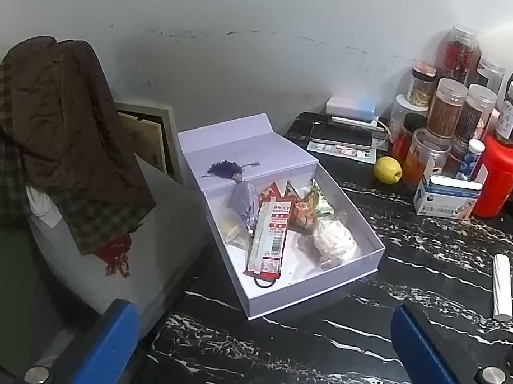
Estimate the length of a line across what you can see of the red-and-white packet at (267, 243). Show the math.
Physical size: about 14.4 cm
Edge pixels: (260, 285), (276, 197)
Size in the image = sqrt((276 - 260)^2 + (285 - 197)^2) = 89 px
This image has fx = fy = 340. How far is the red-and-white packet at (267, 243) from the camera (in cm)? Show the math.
Distance from the camera = focal length * physical size / size in the image = 340 * 14.4 / 89 = 55.0 cm
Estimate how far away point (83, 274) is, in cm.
81.9
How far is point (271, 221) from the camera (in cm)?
53.7
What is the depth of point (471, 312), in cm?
45.9
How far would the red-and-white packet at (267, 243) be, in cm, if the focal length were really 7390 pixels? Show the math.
Distance from the camera = focal length * physical size / size in the image = 7390 * 14.4 / 89 = 1195.7 cm
